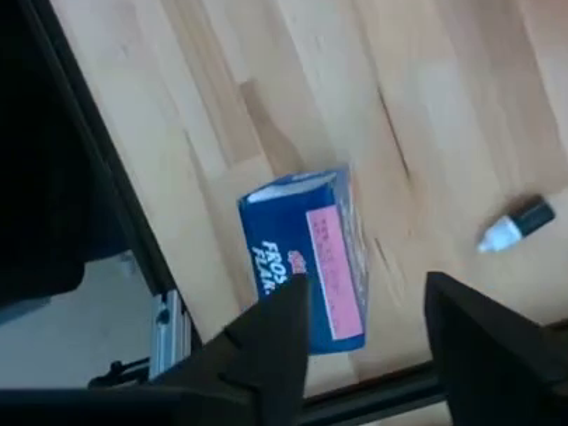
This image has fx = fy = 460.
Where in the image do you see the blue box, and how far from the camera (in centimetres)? (x=310, y=255), 18.0 centimetres
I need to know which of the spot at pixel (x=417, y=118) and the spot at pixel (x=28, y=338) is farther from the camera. the spot at pixel (x=28, y=338)
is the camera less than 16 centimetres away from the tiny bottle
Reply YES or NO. NO
